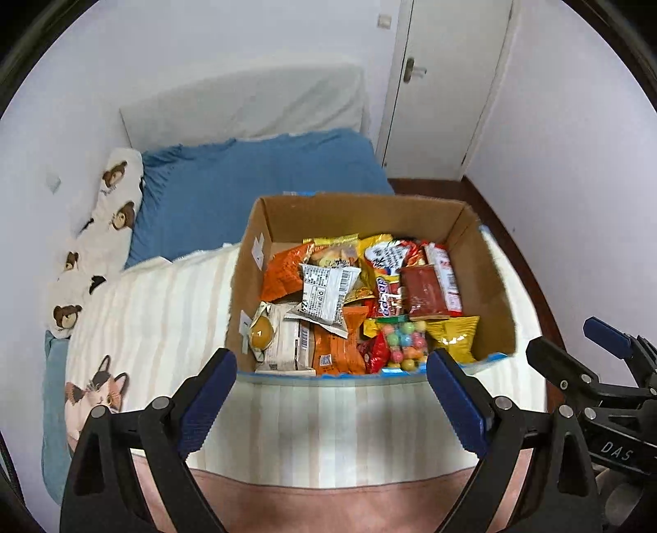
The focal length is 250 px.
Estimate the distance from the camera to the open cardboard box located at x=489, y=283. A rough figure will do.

32 cm

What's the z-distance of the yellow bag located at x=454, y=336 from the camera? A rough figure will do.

31 cm

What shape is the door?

Rectangular.

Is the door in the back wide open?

No, it's closed.

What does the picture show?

A cardboard box full of colorful snack packets sits on a bed in a small white room, with black gripper arms in the foreground.

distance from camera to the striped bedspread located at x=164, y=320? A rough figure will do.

34 cm

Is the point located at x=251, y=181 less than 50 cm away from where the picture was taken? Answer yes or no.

no

